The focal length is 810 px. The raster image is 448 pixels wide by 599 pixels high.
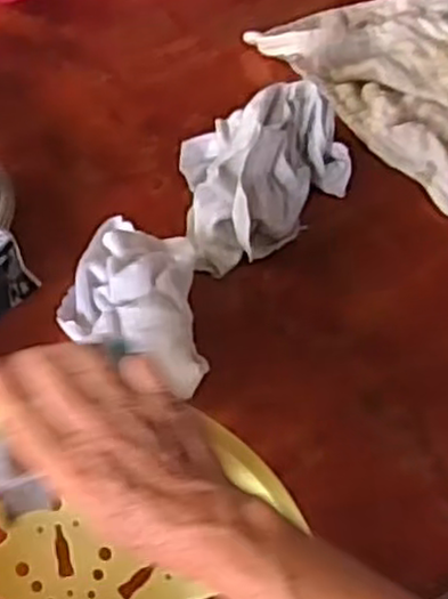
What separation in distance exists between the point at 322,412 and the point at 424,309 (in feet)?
0.40

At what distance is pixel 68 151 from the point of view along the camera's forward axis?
69.2cm

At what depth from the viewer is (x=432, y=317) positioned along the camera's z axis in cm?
62.6

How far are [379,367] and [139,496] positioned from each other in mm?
284

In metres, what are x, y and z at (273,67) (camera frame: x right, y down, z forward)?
(0.043, -0.206, 0.785)

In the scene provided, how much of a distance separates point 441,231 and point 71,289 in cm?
30.1

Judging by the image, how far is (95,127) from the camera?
71.3cm

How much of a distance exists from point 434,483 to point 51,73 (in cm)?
48.3

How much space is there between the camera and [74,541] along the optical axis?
0.45 meters

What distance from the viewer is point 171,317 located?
552mm

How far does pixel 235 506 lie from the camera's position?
14.13 inches

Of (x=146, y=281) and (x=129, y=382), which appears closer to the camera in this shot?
(x=129, y=382)

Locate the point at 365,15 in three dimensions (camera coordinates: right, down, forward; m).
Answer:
(0.128, -0.256, 0.812)

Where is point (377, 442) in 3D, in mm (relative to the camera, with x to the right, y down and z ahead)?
(106, 99, 559)

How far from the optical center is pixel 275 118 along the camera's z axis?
2.160 ft

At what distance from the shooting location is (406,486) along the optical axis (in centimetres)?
53.5

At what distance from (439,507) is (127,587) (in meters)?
0.21

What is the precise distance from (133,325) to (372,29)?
398 mm

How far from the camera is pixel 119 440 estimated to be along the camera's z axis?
1.222ft
